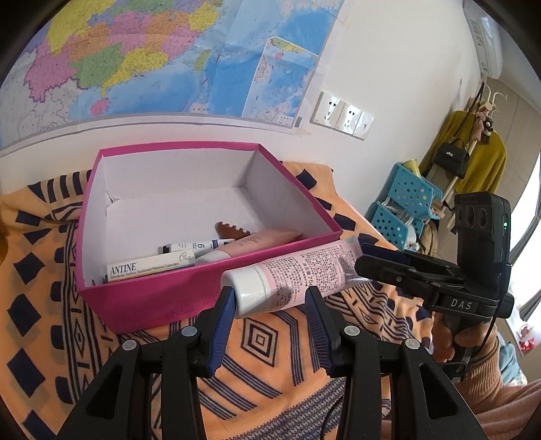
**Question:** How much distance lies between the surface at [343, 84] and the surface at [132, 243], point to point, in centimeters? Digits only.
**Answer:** 55.5

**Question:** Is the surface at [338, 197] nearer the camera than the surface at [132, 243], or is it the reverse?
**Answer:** surface at [132, 243]

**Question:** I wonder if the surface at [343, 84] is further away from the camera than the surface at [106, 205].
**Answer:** Yes.

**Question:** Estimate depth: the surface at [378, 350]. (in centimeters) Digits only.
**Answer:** 6.7

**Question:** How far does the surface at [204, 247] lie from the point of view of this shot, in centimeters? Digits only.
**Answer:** 26.3

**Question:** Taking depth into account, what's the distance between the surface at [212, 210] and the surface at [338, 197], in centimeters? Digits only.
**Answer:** 36.7

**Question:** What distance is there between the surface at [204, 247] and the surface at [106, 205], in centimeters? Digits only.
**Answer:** 19.9

